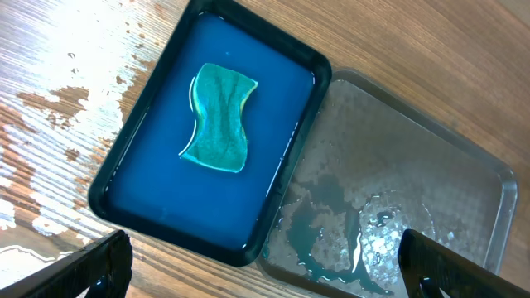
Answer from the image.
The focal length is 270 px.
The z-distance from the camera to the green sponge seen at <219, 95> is 30 centimetres.
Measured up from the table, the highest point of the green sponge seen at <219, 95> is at 3 centimetres.
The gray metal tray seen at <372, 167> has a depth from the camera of 39 centimetres.
